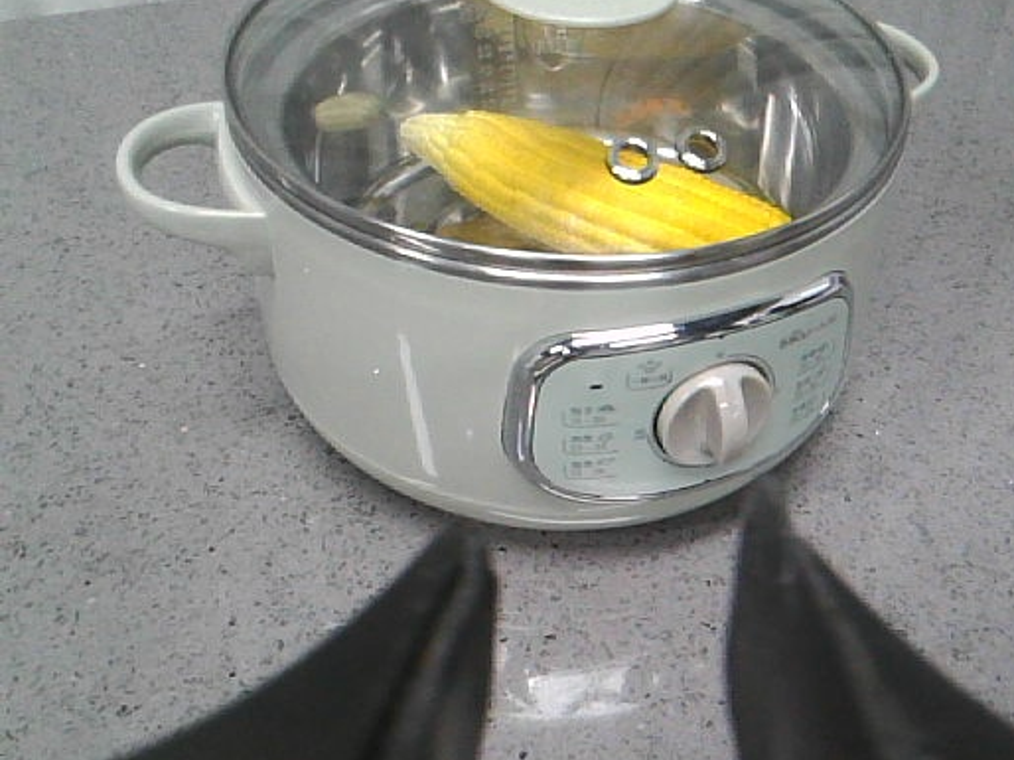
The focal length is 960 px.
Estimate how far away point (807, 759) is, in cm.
9.3
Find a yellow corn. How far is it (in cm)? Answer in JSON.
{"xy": [537, 176], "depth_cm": 37.8}
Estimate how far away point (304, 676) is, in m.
0.083
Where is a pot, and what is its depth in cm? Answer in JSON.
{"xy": [519, 383], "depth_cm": 28.3}
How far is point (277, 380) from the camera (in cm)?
41.3
